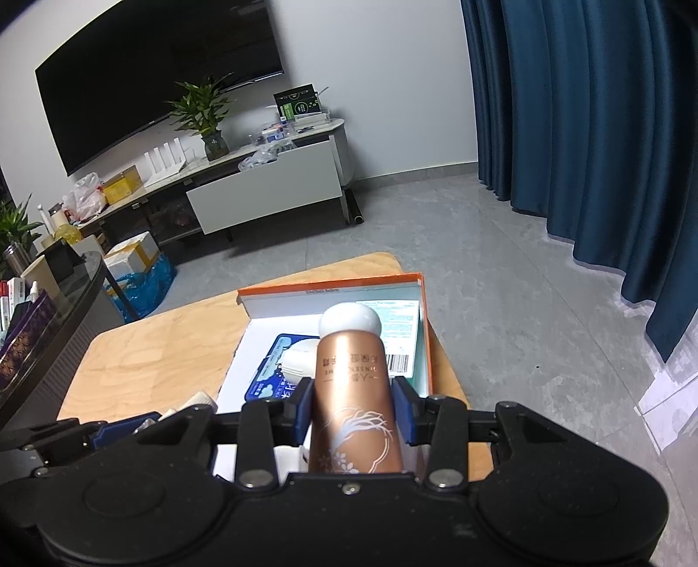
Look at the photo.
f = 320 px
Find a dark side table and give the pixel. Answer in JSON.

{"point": [76, 296]}

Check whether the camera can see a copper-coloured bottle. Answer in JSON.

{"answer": true}

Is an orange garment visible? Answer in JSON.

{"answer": false}

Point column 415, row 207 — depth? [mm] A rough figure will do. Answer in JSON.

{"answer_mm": 1462}

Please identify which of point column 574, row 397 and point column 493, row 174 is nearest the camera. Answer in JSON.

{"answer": "point column 574, row 397"}

